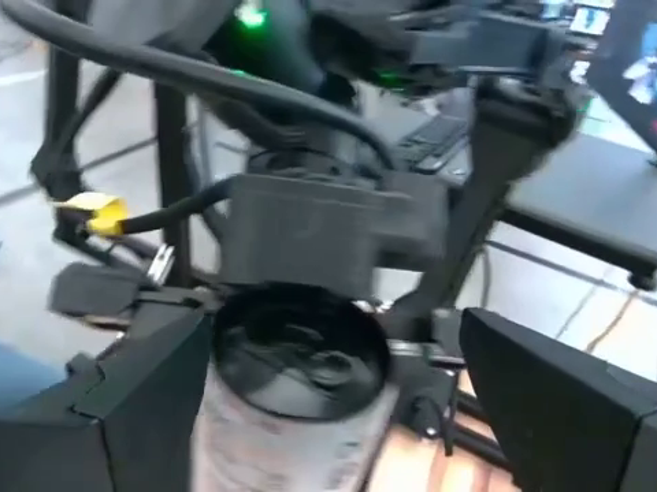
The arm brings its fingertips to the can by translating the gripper 1.1 cm left, 2.0 cm down and 0.0 cm forward.
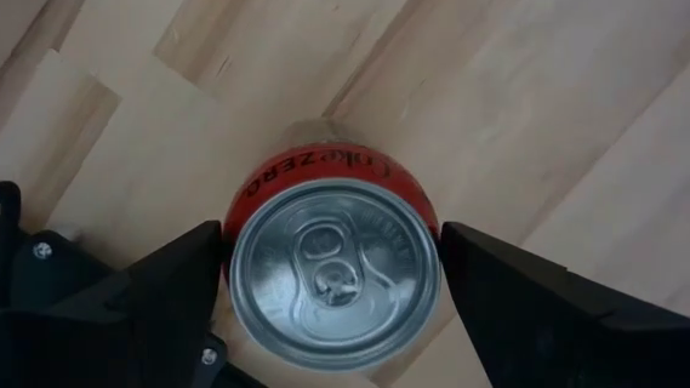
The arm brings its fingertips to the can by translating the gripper 0.3 cm left, 0.8 cm up and 0.8 cm back.
